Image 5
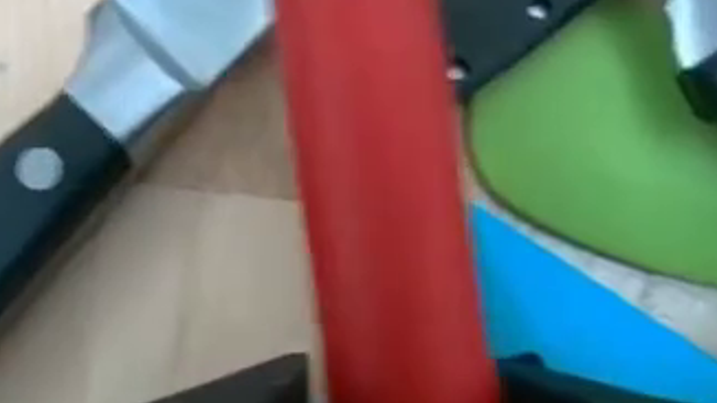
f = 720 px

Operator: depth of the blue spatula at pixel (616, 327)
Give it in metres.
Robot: Estimated at 0.106 meters.
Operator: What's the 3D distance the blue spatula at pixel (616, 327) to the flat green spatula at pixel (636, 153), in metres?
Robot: Just about 0.027 meters.
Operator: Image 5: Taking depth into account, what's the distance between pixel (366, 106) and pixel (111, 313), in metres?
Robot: Around 0.058 meters, point to point.
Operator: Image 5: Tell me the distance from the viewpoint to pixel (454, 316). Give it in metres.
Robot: Estimated at 0.090 meters.
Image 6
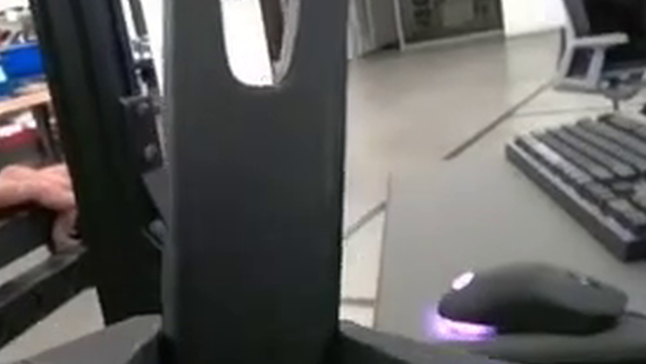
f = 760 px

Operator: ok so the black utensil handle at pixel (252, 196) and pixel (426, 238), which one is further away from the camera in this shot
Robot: Pixel (426, 238) sits farther back.
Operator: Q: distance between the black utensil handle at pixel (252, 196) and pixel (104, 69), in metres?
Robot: Around 0.271 meters.
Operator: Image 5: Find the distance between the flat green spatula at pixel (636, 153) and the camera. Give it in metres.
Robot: 0.112 meters.
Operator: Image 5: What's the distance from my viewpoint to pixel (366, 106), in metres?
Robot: It's roughly 0.090 meters from the lens.
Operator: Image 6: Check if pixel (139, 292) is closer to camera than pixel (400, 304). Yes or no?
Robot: yes
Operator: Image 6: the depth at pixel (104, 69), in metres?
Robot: That's 0.340 meters.
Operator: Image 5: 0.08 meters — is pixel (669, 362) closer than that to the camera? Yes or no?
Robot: no
